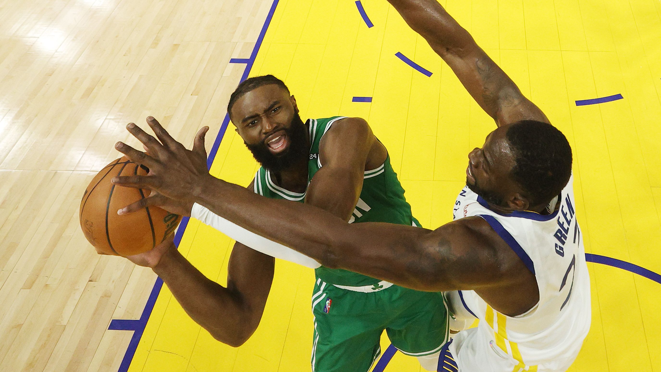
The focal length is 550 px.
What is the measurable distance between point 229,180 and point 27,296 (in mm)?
1807

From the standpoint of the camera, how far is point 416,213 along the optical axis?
4457 millimetres

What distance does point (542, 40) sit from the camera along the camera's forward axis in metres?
5.92

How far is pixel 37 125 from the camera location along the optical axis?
5.76 m

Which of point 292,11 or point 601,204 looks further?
point 292,11

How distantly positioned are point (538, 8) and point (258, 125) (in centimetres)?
479

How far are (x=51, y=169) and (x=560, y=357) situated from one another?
15.5 ft

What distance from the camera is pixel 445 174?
15.6 feet

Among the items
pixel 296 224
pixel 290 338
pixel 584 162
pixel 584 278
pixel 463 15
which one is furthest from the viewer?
pixel 463 15

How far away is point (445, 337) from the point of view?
10.4ft

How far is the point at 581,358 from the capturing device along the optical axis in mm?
3539

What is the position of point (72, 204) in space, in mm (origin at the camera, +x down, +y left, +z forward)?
(167, 2315, 4930)

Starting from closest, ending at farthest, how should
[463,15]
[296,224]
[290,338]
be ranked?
[296,224] → [290,338] → [463,15]

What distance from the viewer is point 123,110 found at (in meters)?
5.78

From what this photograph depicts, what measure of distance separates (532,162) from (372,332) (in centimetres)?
144

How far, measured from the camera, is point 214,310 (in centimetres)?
262

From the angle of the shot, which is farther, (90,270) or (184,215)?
(90,270)

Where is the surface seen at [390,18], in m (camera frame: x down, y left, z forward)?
(-1.95, -0.70, 6.42)

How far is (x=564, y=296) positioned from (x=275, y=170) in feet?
4.93

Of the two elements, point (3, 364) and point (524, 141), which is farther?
point (3, 364)

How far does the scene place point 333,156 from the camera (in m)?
2.62

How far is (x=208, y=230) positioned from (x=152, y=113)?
5.74 feet

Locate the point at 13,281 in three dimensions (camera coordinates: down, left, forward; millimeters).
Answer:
(758, 2525, 4375)
